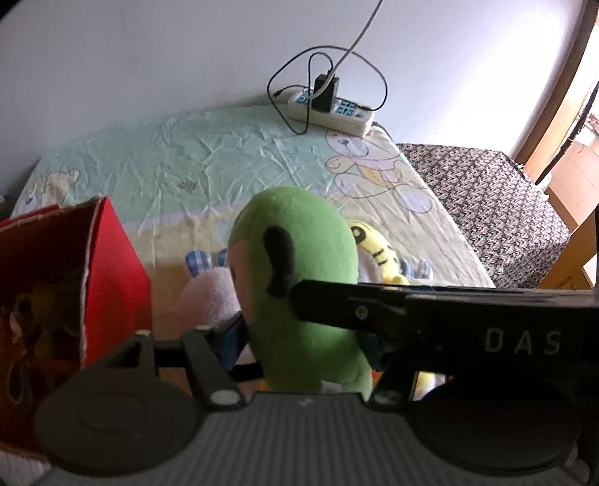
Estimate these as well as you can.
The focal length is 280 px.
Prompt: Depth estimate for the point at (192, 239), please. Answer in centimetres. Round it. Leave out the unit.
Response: 31

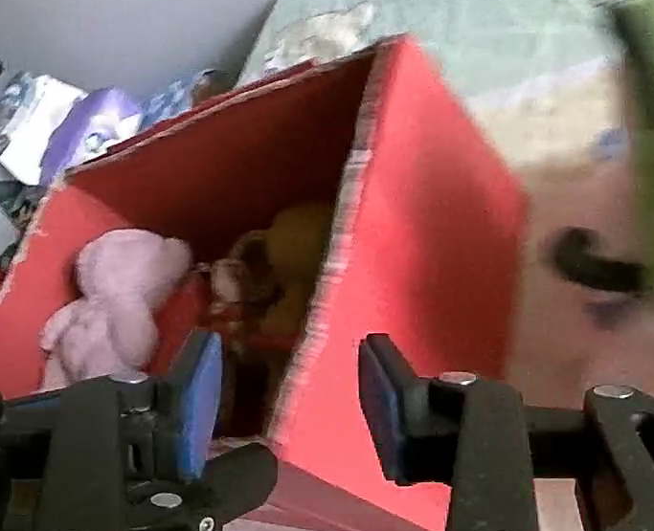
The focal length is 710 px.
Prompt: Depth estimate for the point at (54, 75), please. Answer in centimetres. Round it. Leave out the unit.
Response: 95

